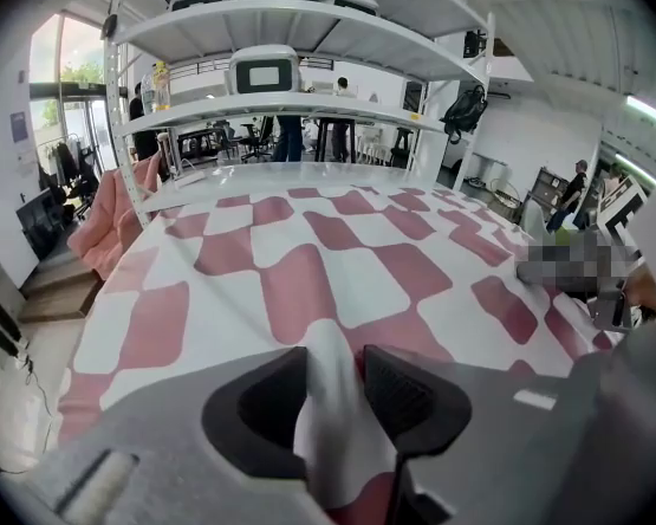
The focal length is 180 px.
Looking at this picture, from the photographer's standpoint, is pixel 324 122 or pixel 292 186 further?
pixel 324 122

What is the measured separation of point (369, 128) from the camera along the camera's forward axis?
3.307 m

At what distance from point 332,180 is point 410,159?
1176mm

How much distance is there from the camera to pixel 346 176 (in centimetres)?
95.8

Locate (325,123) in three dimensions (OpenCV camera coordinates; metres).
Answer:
(-0.042, -1.712, 1.870)

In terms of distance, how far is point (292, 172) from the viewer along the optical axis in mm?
958

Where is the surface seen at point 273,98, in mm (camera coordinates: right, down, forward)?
(-218, -638, 536)

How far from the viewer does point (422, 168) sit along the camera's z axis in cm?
148.0

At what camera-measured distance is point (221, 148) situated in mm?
3812

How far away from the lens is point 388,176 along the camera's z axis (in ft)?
3.576

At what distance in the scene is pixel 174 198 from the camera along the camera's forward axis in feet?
2.099

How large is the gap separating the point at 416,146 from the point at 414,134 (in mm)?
117

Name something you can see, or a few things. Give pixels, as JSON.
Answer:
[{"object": "cloth", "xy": [332, 375]}]

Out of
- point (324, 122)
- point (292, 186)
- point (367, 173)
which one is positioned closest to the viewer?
point (292, 186)

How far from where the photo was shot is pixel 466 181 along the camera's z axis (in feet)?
11.766

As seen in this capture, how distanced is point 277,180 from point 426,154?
1.447m

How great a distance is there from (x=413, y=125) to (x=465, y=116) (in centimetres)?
34.3
